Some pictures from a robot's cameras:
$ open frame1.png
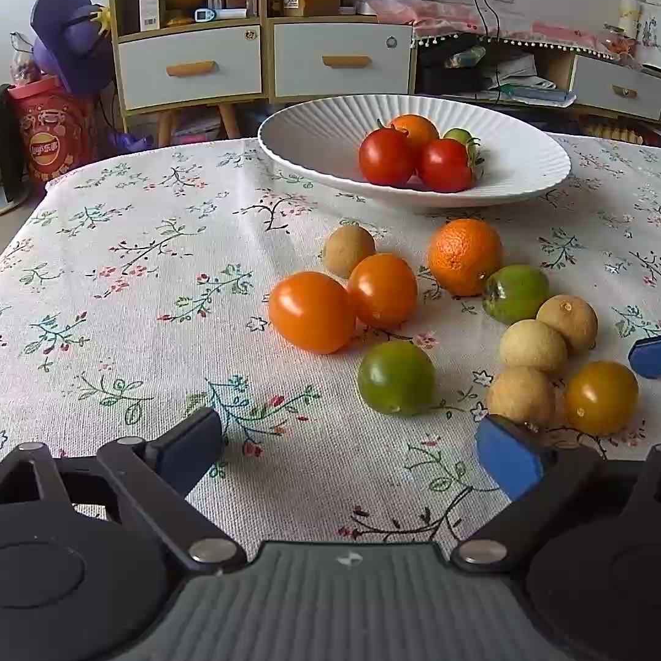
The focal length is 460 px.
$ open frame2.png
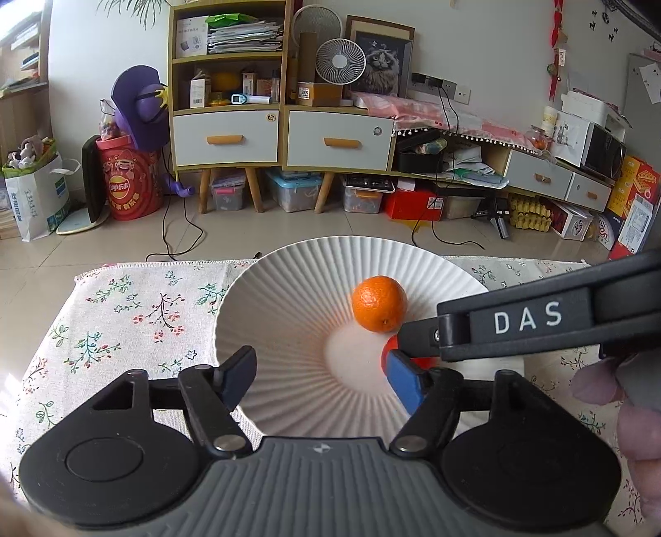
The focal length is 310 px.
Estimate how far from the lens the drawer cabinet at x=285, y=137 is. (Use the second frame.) Maybe 916 mm.
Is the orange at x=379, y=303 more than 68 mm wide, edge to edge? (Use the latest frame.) No.
